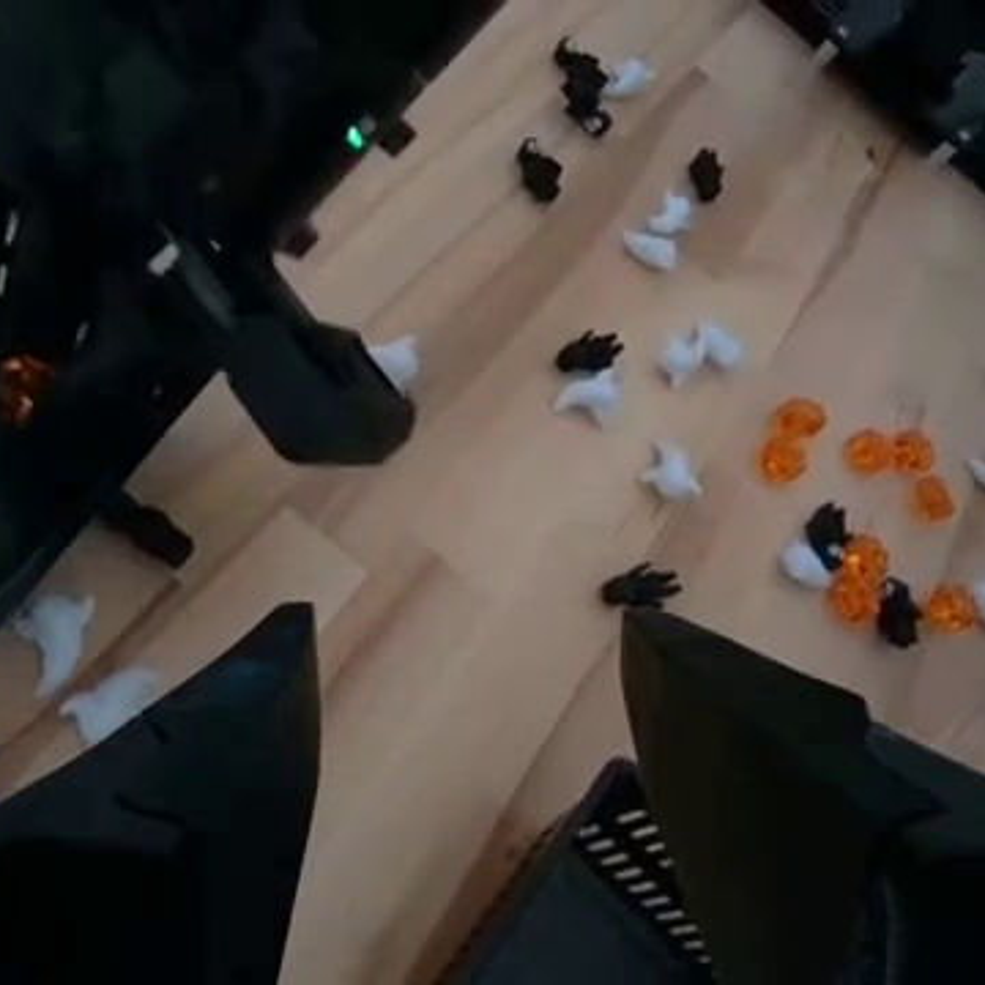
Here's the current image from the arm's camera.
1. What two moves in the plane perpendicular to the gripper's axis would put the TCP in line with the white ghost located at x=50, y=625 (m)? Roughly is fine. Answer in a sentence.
Aligning the claw with the white ghost located at x=50, y=625 in gripper coordinates takes 0.13m to the left and 0.08m down.
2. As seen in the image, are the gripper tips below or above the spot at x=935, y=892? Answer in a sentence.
The gripper tips appear above the spot at x=935, y=892 in the image.
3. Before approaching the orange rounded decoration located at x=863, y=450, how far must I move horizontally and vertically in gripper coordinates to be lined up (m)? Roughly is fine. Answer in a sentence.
The sideways and vertical offset from the gripper's axis to the orange rounded decoration located at x=863, y=450 is 0.23m to the right and 0.08m down.
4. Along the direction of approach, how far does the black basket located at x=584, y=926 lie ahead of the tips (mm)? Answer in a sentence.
The forward distance from the fingertips along the gripper's pointing direction to the black basket located at x=584, y=926 is 148mm.
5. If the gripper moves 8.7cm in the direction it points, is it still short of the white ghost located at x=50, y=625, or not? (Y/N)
Y
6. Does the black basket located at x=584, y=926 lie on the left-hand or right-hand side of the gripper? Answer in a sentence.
The black basket located at x=584, y=926 is positioned to the gripper's right.
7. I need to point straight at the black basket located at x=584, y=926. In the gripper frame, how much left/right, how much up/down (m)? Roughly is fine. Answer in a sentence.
Aligning the claw with the black basket located at x=584, y=926 in the gripper frame takes 0.05m to the right and 0.20m down.
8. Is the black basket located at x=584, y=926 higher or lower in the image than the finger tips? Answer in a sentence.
The black basket located at x=584, y=926 is lower in the image.
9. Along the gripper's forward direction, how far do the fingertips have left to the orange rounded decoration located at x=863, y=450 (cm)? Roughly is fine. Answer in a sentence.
The gripper's remaining advance to be level with the orange rounded decoration located at x=863, y=450 is 35cm.
